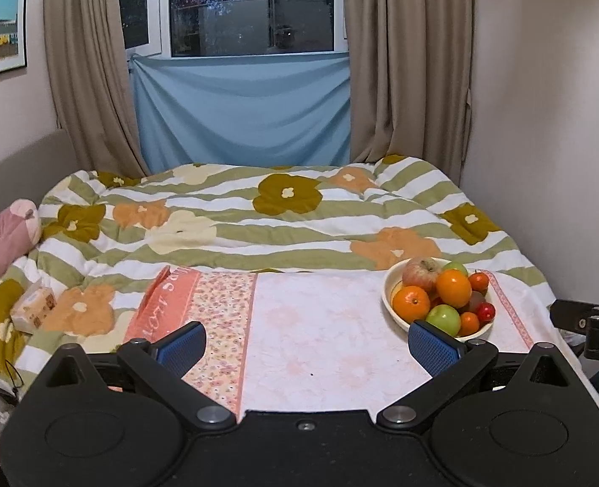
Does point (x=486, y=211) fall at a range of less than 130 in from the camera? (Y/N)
Y.
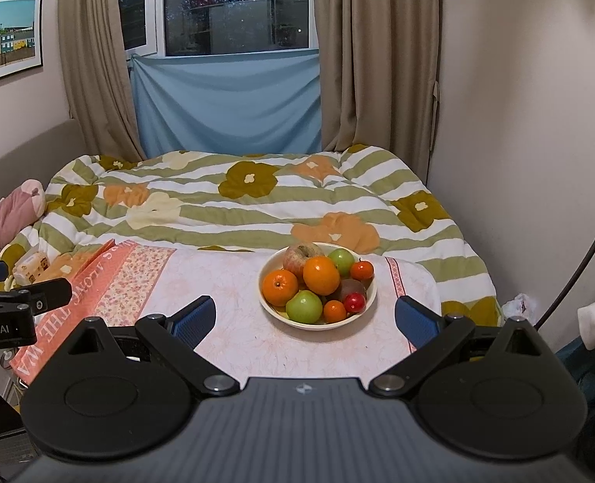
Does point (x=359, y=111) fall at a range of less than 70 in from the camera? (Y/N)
Y.
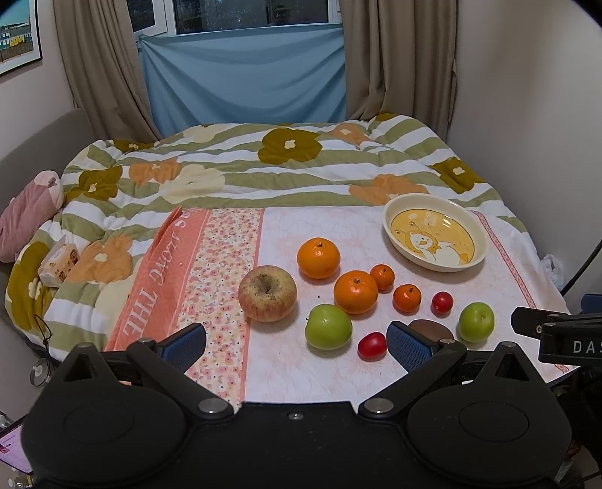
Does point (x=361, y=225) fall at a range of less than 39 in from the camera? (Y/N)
Y.
